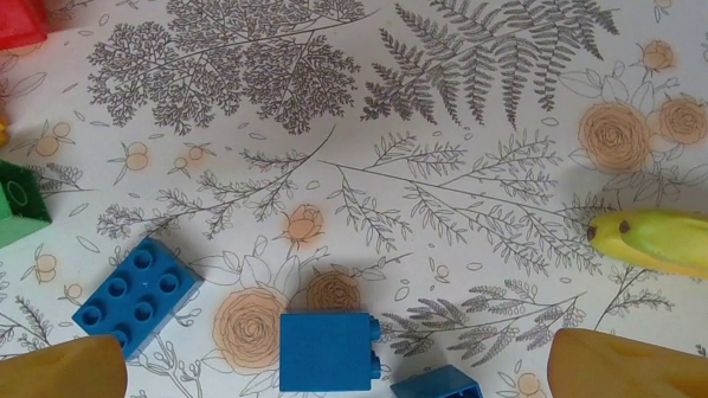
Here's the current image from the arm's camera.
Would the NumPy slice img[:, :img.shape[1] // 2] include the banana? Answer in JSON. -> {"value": "no"}
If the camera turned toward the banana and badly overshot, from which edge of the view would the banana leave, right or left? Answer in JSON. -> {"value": "left"}
